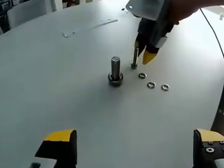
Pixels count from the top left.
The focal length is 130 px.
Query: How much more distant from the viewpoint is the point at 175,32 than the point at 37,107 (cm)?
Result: It's 28.1 cm farther away.
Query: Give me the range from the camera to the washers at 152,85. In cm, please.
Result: 29.6 cm or so.
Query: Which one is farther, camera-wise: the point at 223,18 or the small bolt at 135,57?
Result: I'd go with the point at 223,18.
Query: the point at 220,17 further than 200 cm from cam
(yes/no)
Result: no
